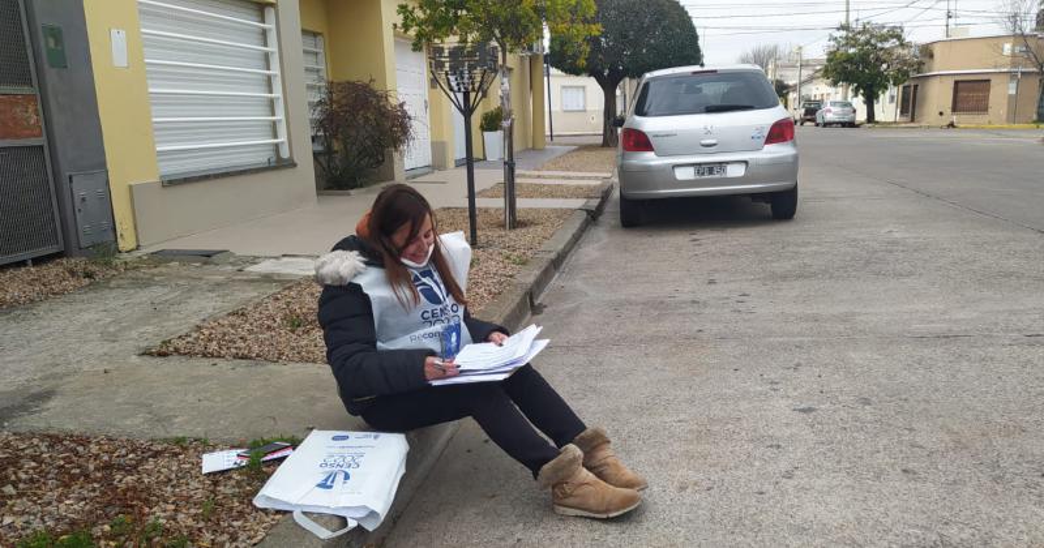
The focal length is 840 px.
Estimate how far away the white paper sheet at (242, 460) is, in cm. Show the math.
Edge pixels: (200, 464), (291, 447)
True size ≈ 35.2 cm
Apparent size = √((291 - 200)² + (464 - 447)²) = 93 px
Depth = focal length × true size / apparent size = 840 × 35.2 / 93 = 317.9 cm
